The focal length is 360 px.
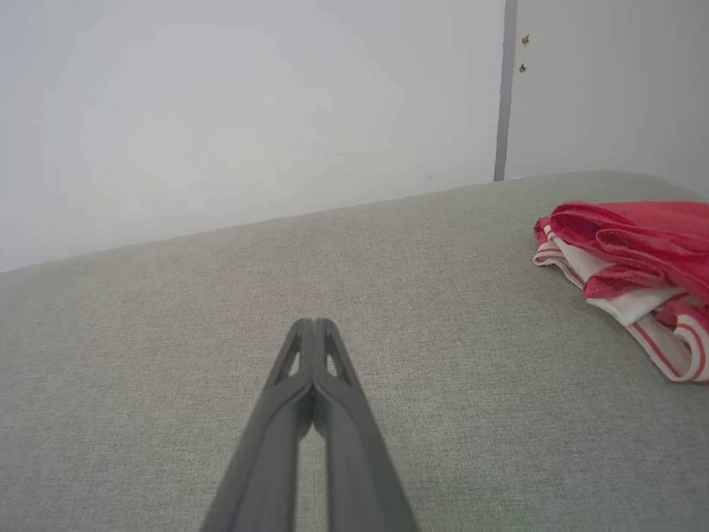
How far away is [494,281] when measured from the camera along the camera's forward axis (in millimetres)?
284

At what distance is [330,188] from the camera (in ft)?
2.034

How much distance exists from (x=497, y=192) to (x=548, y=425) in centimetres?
28.5

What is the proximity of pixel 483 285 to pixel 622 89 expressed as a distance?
1.743 feet

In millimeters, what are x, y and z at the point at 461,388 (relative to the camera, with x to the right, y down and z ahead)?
(60, 70, 216)

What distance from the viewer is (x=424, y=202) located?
0.423 meters

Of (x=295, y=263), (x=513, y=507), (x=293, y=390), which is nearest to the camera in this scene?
(x=293, y=390)

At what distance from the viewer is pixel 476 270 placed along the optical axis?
29.6 cm

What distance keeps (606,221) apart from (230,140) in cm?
50.9

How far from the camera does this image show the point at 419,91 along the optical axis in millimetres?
549

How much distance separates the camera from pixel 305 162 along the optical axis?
59.2 cm

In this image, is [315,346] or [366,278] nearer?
[315,346]

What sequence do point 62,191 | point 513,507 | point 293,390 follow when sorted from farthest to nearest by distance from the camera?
point 62,191, point 513,507, point 293,390

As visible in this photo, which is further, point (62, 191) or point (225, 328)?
point (62, 191)

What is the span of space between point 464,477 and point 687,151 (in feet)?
2.488

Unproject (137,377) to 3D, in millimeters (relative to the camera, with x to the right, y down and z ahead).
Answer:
(-155, 81, 246)

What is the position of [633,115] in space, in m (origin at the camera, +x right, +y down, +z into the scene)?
(0.442, -0.239, 0.623)

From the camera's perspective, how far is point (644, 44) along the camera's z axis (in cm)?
56.6

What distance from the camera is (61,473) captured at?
0.648 feet

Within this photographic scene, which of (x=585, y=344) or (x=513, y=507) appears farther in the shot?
(x=585, y=344)

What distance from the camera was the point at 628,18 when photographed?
54.5cm

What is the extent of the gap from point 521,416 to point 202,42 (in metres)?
0.565

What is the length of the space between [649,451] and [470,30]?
0.523 meters
